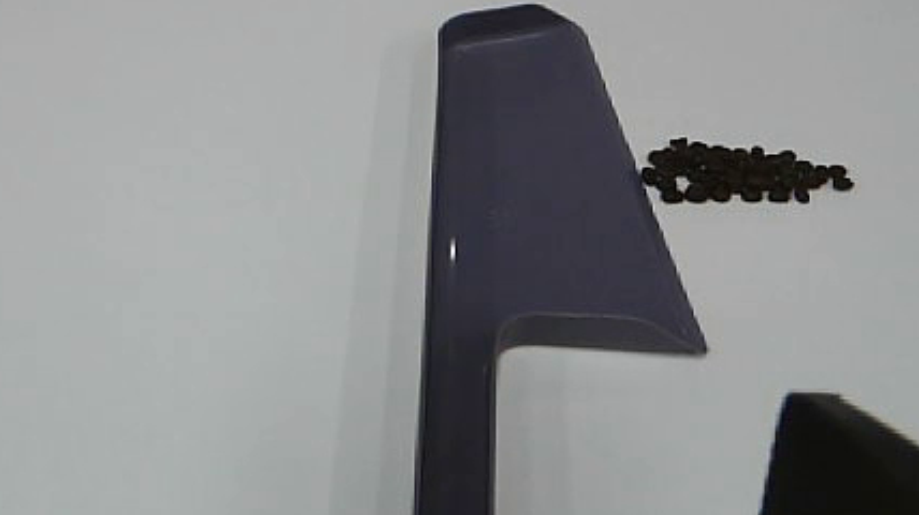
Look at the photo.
Operator: Which of left or right would make the claim 'the coffee bean near (746, 170) isn't on the gripper's ___' the truth, judging by the camera view?
Robot: left
Operator: If the arm adds an item to the right end of the row formed by the dustpan near (542, 213) and the coffee bean near (746, 170), which one does it go next to, the dustpan near (542, 213) or the coffee bean near (746, 170)?
Robot: the coffee bean
